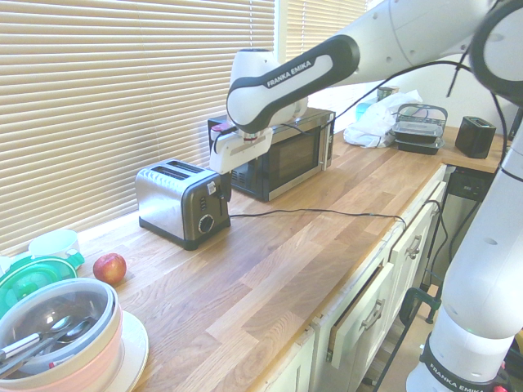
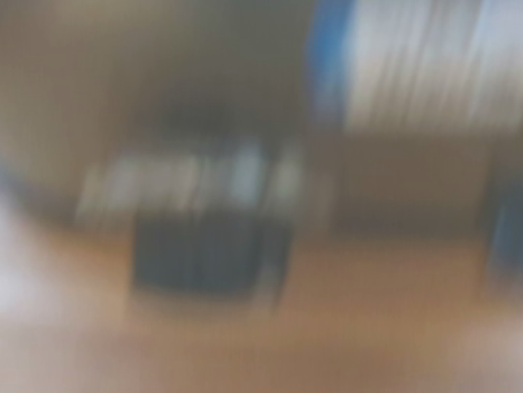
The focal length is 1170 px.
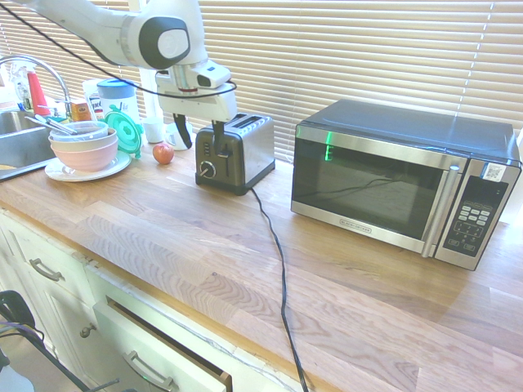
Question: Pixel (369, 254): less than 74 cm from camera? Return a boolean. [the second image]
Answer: true

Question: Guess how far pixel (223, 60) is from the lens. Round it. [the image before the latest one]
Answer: ~17 cm

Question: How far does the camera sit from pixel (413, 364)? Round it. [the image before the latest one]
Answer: ~31 cm

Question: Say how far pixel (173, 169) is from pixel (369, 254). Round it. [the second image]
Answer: ~10 cm

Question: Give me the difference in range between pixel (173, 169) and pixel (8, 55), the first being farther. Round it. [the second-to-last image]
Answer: ~6 cm

